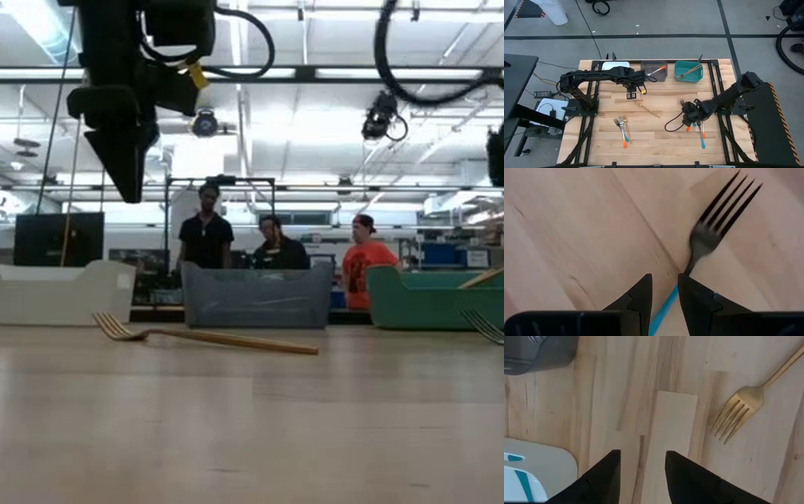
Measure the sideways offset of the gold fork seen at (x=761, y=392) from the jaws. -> right: 12 centimeters
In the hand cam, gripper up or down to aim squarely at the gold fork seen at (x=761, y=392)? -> up
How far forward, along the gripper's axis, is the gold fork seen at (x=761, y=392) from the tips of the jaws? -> 11 centimeters
